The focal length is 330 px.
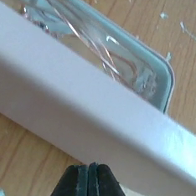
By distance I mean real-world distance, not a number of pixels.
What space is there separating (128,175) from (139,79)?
87mm

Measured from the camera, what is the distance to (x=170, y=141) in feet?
0.341

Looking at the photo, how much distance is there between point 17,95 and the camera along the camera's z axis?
4.37 inches

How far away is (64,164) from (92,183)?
9.1cm

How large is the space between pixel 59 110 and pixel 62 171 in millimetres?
76

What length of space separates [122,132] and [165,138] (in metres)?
0.014

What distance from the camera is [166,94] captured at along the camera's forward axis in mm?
210

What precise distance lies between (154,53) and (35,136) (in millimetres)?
99

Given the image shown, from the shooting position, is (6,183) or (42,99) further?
(6,183)

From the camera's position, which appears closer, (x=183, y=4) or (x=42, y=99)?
(x=42, y=99)

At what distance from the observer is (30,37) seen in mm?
92

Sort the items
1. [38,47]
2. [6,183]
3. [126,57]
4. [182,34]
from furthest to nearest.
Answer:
1. [182,34]
2. [126,57]
3. [6,183]
4. [38,47]

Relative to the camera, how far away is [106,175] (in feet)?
0.284

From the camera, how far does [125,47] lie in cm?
21.1

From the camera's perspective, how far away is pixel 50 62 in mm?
93

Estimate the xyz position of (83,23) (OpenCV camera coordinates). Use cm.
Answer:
(-0.9, -4.6, 19.9)

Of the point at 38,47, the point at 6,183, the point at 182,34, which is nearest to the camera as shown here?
the point at 38,47

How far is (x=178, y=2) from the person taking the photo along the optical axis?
25.2 centimetres

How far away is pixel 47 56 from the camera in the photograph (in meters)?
0.093

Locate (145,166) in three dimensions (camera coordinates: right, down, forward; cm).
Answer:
(1.6, 2.3, 11.3)

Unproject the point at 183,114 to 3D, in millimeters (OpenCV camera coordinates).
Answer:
(56, 10, 220)

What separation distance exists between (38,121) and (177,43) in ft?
0.468

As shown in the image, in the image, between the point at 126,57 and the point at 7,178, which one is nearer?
the point at 7,178
